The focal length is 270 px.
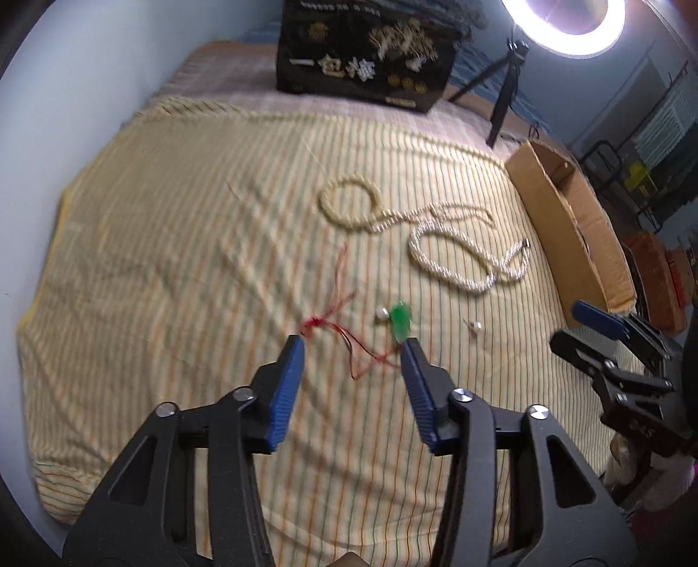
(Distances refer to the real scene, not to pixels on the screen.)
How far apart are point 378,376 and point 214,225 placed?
16.8cm

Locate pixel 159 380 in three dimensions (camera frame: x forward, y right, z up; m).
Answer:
(0.138, -0.128, -0.071)

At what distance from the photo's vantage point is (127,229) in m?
0.17

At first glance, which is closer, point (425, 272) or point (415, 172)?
point (425, 272)

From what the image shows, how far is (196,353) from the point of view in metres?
0.15

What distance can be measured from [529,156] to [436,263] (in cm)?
22.4

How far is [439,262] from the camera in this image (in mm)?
229

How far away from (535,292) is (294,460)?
0.915 ft

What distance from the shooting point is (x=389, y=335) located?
19.1cm

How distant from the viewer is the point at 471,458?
0.157 feet

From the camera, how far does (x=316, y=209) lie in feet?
0.72

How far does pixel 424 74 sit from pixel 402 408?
394 mm

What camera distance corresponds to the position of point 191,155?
211 mm

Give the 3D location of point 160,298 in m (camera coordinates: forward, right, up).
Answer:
(0.159, -0.137, -0.017)

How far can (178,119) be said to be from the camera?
228mm

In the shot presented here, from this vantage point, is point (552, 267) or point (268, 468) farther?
point (552, 267)

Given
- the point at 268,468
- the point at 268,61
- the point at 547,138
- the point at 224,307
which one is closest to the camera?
the point at 268,468

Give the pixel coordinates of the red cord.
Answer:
(349, 338)
